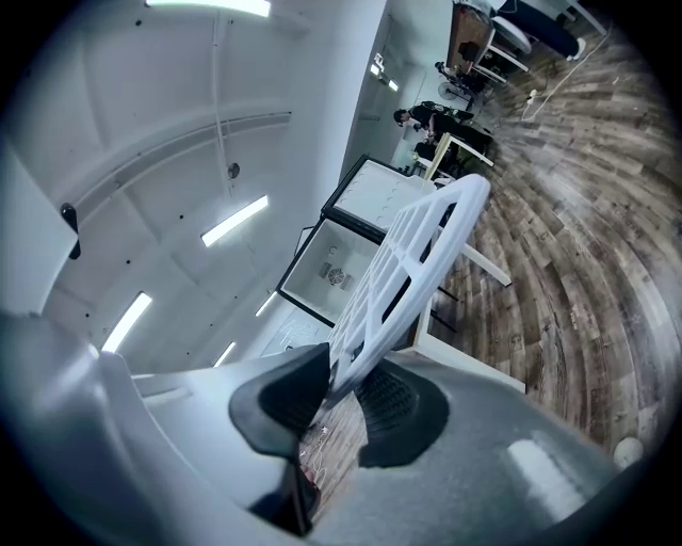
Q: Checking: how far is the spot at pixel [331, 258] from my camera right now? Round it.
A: 0.9 m.
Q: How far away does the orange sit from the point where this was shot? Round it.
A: I can't spot any orange.
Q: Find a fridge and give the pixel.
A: [341, 260]
